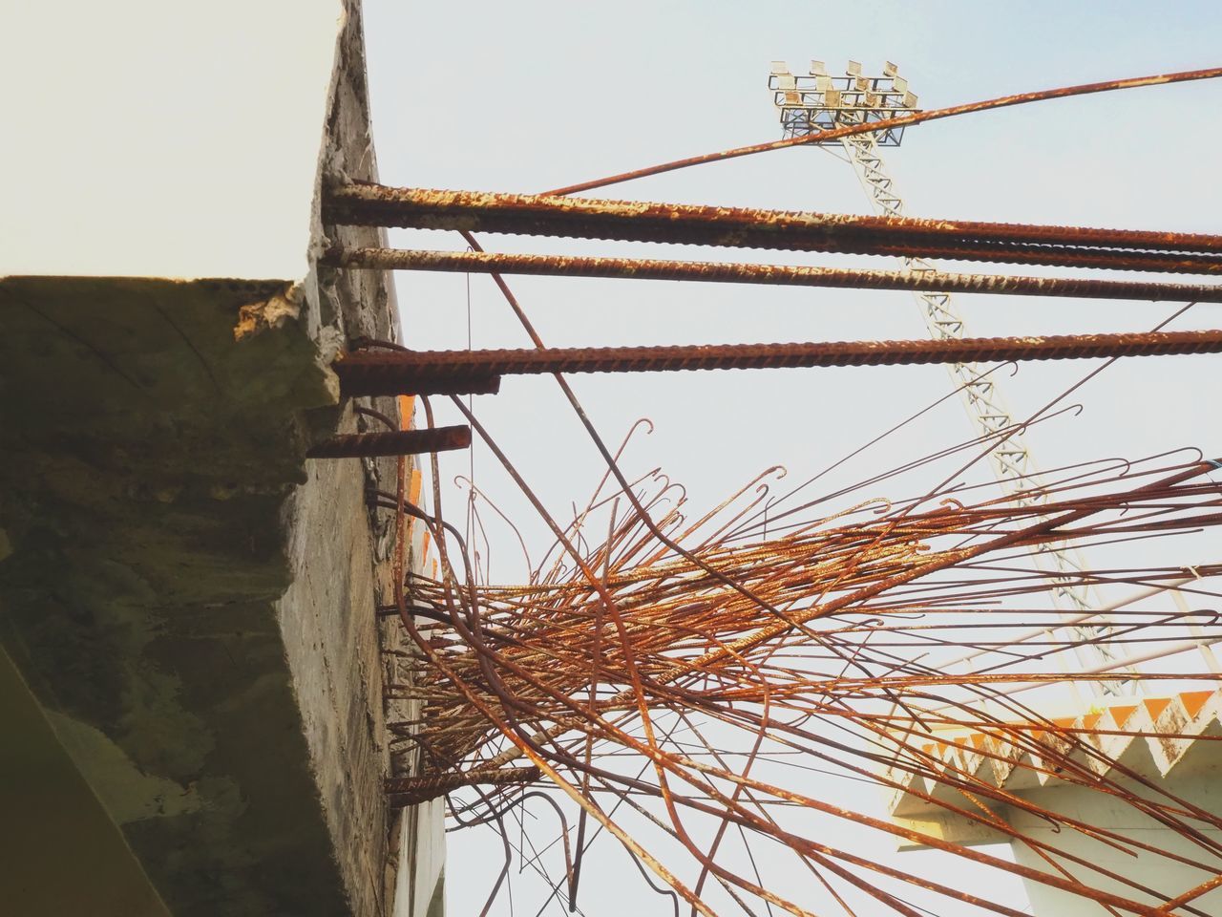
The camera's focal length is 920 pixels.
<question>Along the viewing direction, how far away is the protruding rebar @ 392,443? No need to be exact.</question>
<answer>101 cm</answer>
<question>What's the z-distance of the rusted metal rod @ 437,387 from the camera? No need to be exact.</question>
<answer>94 cm</answer>
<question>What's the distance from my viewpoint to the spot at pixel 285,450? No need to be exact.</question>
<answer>89 cm</answer>
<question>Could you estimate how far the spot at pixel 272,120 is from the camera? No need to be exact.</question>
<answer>89 cm</answer>
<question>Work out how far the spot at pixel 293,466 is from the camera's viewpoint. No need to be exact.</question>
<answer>91 cm</answer>
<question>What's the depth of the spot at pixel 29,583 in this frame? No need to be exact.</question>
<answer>94 cm</answer>
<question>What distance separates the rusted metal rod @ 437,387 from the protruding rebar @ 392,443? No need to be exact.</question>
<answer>11 cm</answer>
